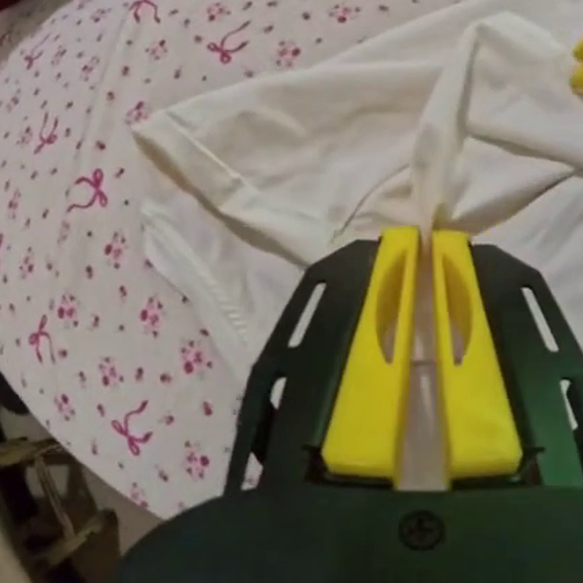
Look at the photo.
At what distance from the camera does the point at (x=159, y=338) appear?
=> approx. 20.0cm
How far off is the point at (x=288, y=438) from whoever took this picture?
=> approx. 7.1cm
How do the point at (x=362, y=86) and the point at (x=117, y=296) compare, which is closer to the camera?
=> the point at (x=362, y=86)
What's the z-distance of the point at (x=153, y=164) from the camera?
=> approx. 20.3cm
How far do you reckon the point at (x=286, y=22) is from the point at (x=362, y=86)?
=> approx. 7.0cm
